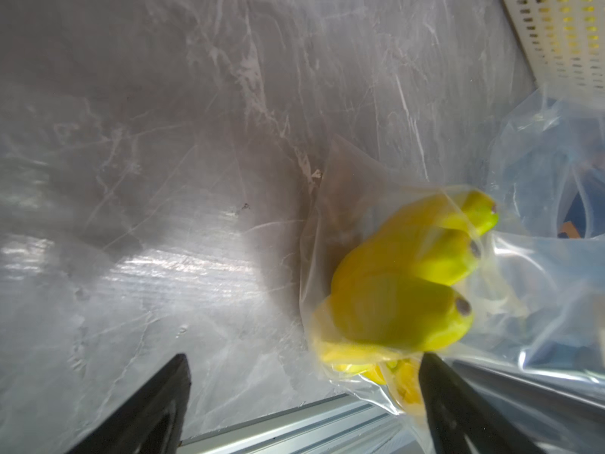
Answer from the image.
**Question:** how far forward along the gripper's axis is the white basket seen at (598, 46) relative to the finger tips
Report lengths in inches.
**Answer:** 6.8 inches

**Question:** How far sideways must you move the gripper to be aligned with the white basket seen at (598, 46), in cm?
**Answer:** 22.9 centimeters right

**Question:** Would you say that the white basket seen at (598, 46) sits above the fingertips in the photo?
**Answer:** yes

